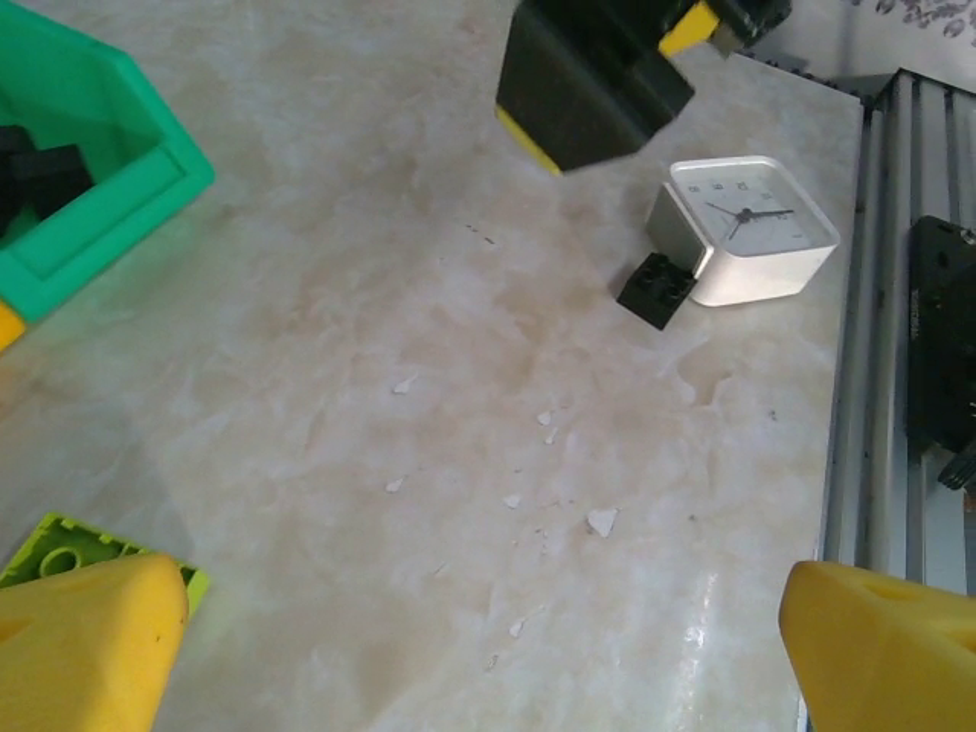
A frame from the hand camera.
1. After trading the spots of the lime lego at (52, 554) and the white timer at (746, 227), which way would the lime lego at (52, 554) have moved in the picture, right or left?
Right.
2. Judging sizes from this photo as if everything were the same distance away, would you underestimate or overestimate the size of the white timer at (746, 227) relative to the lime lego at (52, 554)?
Underestimate.
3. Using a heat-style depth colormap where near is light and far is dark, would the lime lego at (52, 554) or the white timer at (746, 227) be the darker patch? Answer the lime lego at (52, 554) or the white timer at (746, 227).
The white timer.
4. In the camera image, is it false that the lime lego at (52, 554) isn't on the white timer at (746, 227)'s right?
No.
